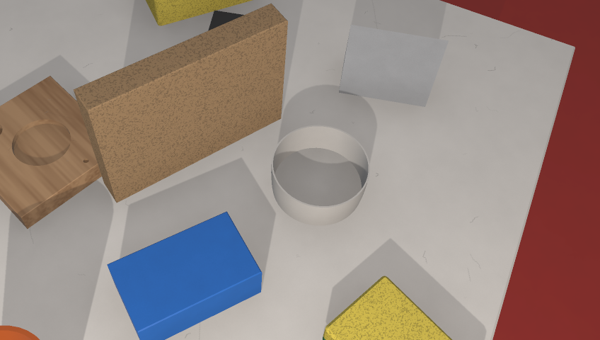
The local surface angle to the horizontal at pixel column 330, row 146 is 84°.
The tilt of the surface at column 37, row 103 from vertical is 90°.
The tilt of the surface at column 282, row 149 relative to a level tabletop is 88°.
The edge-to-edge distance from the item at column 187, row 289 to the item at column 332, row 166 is 1.9 inches.
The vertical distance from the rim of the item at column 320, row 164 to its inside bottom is 1.2 inches.
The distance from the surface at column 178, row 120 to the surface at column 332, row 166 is 5.5 inches.
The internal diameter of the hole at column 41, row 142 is 1.8 inches.
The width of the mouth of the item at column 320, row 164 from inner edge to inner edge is 3.0 inches.
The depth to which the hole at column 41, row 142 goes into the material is 0.2 inches.
